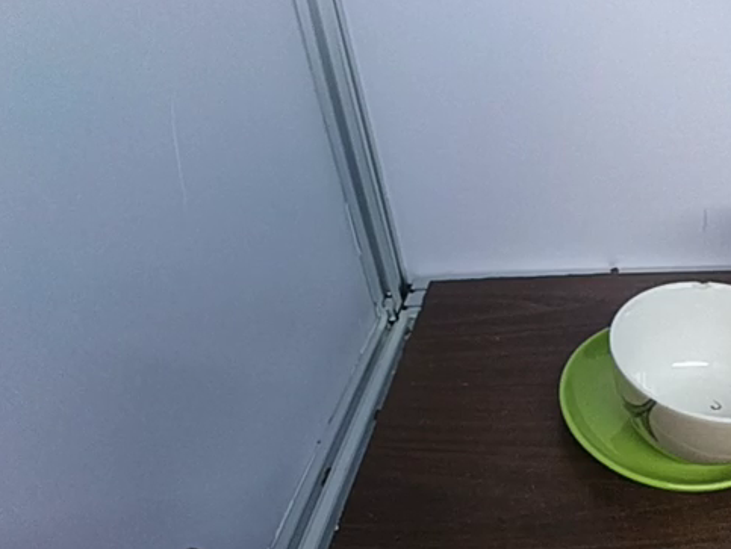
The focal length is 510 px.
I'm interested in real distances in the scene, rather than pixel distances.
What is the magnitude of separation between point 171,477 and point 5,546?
100 millimetres

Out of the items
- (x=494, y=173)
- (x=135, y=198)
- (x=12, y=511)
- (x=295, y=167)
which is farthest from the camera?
(x=494, y=173)

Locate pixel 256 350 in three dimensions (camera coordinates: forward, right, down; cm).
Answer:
(31.9, -7.0, 4.7)

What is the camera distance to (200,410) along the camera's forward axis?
26.2 cm

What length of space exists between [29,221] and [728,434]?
309 millimetres

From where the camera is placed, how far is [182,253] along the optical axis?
26.3 cm

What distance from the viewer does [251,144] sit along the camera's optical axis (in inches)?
13.05

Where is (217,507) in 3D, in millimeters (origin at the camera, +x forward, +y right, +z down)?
(259, -87, 129)

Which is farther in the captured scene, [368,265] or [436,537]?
[368,265]

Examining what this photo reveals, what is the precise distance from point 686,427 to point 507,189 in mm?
298

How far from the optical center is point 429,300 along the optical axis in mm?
450

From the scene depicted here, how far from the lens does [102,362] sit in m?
0.20

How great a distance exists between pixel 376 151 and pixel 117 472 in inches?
14.06

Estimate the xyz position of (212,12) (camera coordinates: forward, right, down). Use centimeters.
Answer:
(29.1, -10.1, -16.8)

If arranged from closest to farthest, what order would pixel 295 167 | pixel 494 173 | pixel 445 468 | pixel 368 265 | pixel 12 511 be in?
1. pixel 12 511
2. pixel 445 468
3. pixel 295 167
4. pixel 494 173
5. pixel 368 265

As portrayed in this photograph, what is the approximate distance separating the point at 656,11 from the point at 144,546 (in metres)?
0.50

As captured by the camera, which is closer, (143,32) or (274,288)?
(143,32)

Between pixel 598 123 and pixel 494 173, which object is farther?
pixel 494 173

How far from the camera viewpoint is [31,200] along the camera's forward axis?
0.18 meters

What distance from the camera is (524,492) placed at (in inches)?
9.78

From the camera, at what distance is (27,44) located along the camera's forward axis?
170mm

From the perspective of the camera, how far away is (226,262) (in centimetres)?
29.9

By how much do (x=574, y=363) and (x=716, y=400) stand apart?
9.5cm
